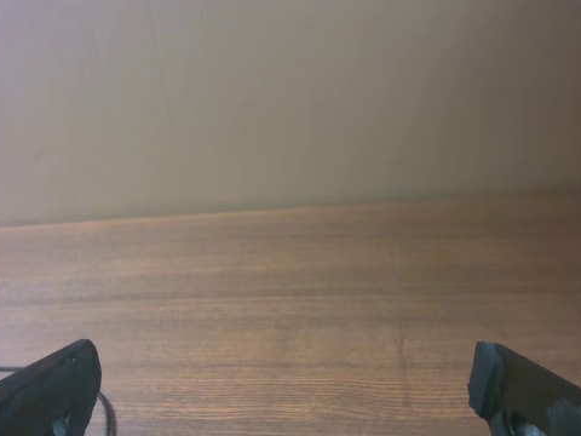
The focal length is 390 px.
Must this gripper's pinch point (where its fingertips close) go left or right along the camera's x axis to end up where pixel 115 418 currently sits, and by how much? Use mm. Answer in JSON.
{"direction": "left", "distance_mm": 136}

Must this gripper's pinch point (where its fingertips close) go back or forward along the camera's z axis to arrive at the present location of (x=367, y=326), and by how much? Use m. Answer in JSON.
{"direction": "forward", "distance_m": 0.275}

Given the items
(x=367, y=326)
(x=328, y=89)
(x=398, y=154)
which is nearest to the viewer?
(x=367, y=326)

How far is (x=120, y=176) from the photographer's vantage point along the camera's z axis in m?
0.64

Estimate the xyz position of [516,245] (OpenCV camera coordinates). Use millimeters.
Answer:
(273, 33, 471)

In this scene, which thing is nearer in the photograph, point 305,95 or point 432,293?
point 432,293

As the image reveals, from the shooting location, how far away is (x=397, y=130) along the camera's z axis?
58.4 centimetres

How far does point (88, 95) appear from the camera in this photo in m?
0.59

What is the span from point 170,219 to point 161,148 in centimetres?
11.5

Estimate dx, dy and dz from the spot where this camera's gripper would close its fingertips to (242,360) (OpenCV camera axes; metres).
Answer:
(-0.042, 0.091, 0.252)

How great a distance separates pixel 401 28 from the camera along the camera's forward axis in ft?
1.72

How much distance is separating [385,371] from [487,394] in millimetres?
248

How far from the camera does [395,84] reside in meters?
0.56

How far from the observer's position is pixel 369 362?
33.0 cm

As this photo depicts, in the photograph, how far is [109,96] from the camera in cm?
58.6

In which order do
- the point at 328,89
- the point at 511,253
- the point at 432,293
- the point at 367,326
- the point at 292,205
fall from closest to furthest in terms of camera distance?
the point at 367,326
the point at 432,293
the point at 511,253
the point at 328,89
the point at 292,205

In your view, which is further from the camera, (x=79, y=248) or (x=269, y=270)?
(x=79, y=248)

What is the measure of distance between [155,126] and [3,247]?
305 millimetres

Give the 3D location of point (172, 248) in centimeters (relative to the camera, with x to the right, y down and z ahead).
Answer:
(-16.5, 4.3, 55.1)

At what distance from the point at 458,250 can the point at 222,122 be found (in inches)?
14.83

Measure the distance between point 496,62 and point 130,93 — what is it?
1.726ft

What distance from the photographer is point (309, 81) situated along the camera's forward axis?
560mm

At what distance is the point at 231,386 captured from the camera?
0.32 metres

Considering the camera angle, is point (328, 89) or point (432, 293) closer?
point (432, 293)

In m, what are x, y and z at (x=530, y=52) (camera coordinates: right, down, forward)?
(0.327, -0.225, 0.527)

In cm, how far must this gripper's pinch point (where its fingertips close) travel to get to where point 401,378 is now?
25.2

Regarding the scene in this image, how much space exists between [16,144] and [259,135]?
39.7 centimetres
